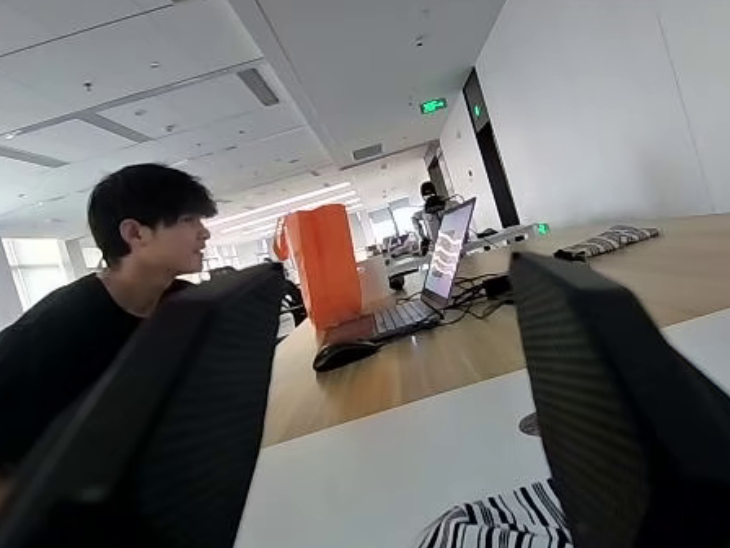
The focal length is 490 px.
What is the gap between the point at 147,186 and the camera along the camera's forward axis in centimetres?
89.7

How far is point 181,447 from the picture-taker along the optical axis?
63 mm

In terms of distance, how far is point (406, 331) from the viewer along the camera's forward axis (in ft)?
3.180

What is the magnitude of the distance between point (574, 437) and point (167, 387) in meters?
0.058

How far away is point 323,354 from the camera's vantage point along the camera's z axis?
0.926 meters

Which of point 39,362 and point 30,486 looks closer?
point 30,486

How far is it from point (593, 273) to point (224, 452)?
2.51 inches

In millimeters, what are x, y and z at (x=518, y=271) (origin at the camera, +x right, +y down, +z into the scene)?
(29, -1, 93)

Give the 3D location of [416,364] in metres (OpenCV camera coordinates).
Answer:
(0.081, 0.142, 0.782)

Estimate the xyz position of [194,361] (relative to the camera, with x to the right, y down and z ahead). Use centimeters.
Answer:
(-2.3, 1.1, 6.6)

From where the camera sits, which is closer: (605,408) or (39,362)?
(605,408)

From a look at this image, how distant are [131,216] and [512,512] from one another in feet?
2.682

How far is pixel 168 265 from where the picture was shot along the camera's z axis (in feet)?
2.999

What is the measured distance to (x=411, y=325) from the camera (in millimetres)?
985

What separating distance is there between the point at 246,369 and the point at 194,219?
0.908m

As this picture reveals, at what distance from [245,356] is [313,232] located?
1.124 metres

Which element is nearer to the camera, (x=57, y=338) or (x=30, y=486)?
(x=30, y=486)

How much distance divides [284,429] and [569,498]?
0.647m

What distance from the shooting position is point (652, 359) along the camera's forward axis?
0.203 feet

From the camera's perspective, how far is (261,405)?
3.43 inches

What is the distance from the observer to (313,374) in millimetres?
900
